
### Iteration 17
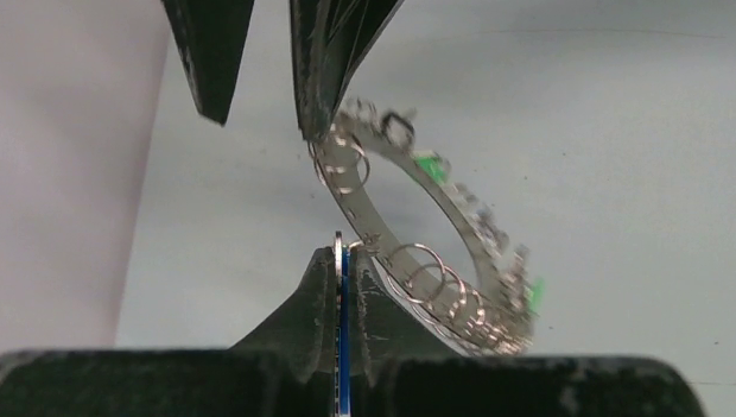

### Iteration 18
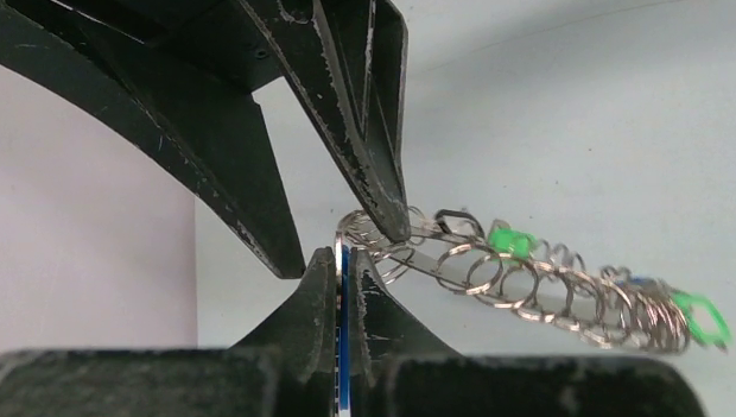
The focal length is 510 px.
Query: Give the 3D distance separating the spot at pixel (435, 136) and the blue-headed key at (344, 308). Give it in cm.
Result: 40.4 cm
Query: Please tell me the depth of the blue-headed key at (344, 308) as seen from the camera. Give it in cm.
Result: 10.2 cm
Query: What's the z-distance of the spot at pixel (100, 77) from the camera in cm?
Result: 14.0 cm
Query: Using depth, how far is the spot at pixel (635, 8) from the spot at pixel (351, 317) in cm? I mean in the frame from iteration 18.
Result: 39.8 cm
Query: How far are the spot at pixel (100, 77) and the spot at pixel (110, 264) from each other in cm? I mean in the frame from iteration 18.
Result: 54.8 cm
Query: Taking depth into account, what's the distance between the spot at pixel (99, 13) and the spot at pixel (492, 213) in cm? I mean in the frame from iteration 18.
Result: 37.5 cm
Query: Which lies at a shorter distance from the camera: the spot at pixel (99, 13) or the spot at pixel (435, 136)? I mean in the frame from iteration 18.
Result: the spot at pixel (99, 13)
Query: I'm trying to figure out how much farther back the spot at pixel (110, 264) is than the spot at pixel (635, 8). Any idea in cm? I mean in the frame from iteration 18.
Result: 23.1 cm
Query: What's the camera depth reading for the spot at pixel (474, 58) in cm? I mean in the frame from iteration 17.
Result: 47.0 cm
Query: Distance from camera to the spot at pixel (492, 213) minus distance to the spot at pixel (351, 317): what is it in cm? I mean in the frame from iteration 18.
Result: 36.5 cm
